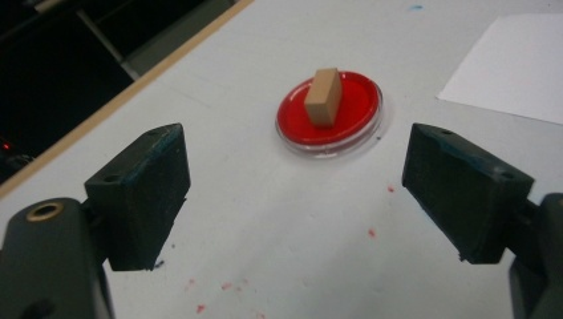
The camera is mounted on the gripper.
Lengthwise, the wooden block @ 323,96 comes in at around 4.0 centimeters.
